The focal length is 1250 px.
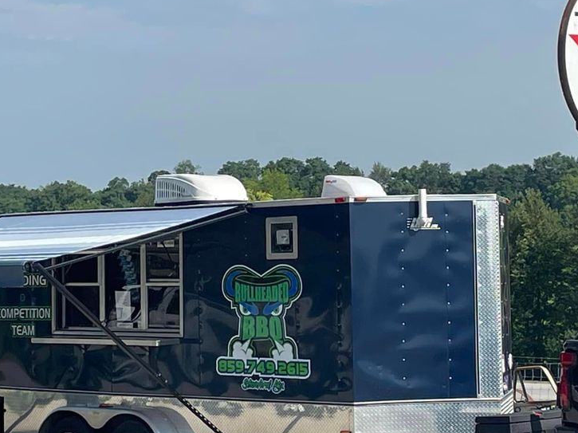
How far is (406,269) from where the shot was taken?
36.3 ft

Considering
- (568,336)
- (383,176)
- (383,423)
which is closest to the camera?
(383,423)

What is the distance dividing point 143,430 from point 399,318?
277cm

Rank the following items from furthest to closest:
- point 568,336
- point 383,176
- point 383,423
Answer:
point 383,176, point 568,336, point 383,423

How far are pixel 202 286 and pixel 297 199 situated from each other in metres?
1.47

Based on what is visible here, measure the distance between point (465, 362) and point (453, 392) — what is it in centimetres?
30

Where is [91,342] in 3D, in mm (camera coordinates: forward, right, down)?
(12594, -2003, 1277)

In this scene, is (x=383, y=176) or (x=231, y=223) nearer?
(x=231, y=223)

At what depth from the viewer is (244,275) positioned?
1168 cm

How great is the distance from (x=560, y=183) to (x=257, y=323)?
70.3m

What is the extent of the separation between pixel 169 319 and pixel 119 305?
66 centimetres

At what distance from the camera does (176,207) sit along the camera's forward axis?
495 inches

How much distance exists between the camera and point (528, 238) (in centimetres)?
5761

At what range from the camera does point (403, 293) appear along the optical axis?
11025 millimetres

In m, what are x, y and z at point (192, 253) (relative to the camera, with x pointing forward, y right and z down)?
(12.07, -0.94, 0.36)

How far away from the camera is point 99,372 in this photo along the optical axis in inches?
494

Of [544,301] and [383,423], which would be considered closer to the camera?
[383,423]

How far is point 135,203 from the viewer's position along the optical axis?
64319mm

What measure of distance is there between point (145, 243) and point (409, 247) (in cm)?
254

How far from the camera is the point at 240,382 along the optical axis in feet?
38.0

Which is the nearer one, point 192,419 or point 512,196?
point 192,419

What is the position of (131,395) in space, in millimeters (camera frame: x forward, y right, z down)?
(12259, -1554, 1758)

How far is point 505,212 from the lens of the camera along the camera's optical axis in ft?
39.1
